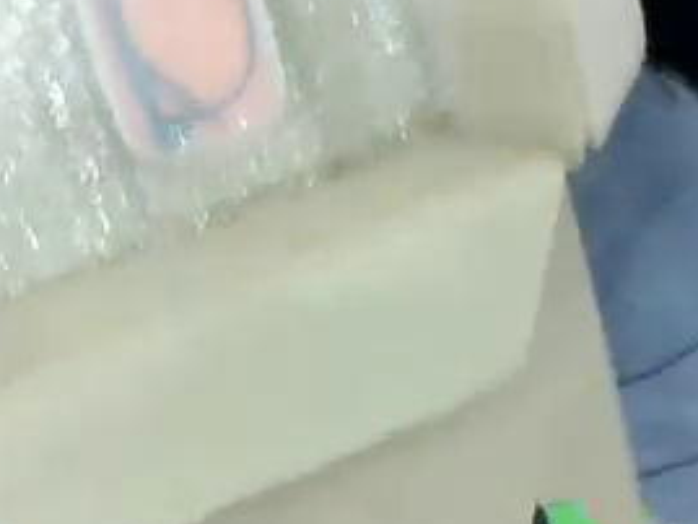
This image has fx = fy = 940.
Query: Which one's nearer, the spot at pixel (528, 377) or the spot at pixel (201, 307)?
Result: the spot at pixel (201, 307)
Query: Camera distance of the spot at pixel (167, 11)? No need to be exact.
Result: approximately 0.30m
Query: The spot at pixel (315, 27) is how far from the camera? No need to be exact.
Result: approximately 0.34m
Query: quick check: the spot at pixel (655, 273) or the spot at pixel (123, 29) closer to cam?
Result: the spot at pixel (123, 29)
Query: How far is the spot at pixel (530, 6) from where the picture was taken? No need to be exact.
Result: approximately 0.29m
